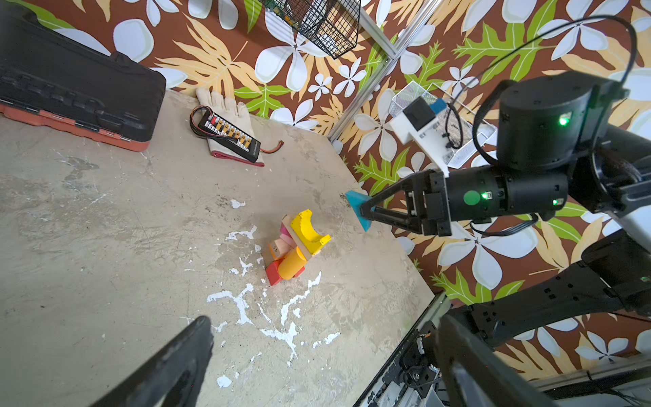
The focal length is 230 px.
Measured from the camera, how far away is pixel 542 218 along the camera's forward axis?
0.241 meters

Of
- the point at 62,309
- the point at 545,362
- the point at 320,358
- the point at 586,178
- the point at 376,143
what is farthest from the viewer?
the point at 376,143

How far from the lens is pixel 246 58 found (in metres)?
0.617

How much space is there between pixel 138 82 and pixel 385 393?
0.683 metres

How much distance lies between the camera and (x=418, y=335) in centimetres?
53.7

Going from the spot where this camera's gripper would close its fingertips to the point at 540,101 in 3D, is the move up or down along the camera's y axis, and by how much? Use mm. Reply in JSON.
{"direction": "up", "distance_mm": 125}

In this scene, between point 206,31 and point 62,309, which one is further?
point 206,31

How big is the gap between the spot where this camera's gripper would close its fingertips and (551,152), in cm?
22.9

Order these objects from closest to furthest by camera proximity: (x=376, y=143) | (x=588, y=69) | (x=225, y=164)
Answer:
(x=225, y=164) → (x=588, y=69) → (x=376, y=143)

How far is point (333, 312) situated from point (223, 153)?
39.2cm

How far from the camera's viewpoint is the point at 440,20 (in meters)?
0.777

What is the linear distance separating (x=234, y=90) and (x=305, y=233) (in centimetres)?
52.9

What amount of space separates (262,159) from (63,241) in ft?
1.297

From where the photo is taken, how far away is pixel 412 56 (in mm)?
839

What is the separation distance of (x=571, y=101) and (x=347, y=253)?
47.2 centimetres

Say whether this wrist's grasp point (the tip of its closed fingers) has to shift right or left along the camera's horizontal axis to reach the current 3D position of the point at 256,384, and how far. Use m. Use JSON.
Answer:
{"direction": "left", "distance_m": 0.087}

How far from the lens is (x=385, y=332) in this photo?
1.613ft

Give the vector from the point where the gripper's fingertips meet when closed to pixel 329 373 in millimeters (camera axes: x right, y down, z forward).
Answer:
(9, 207, 269)

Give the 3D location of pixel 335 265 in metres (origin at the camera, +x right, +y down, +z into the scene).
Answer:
(0.027, 0.138, 0.526)

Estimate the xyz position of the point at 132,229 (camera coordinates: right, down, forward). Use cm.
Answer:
(-26.5, 3.6, 31.4)

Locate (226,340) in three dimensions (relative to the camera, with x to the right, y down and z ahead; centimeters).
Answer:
(-13.1, 17.4, 30.3)

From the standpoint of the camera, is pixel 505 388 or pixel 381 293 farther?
pixel 381 293

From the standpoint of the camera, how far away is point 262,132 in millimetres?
685

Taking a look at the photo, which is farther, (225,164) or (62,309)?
(225,164)

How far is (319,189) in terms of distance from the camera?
2.253 feet

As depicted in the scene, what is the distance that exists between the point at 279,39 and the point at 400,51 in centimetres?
48.5

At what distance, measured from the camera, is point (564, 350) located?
1.919 ft
